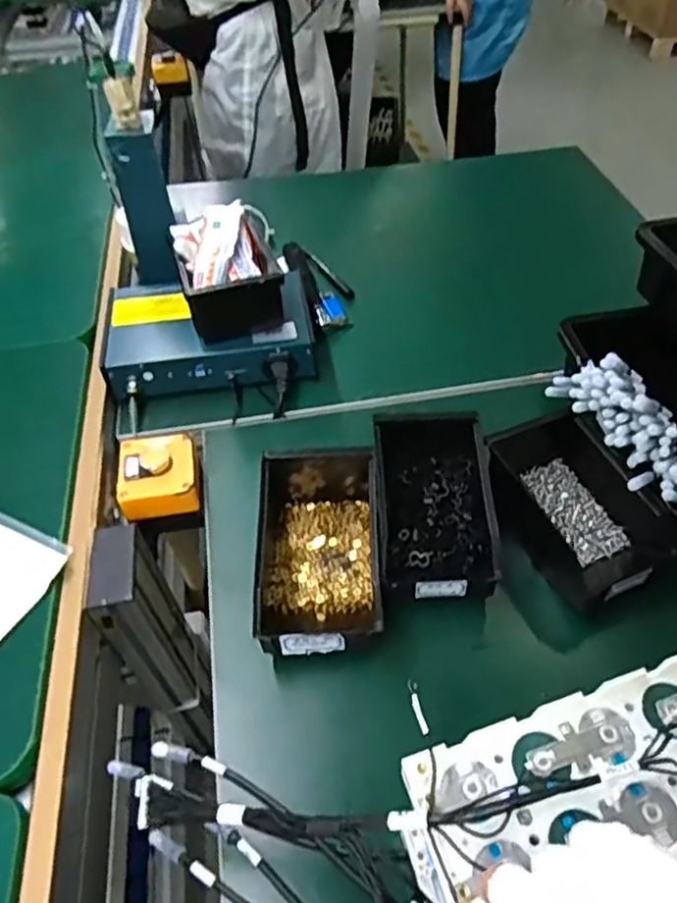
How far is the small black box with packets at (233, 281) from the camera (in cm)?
75.3
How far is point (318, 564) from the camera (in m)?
0.545
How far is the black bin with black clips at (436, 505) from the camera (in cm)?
60.7
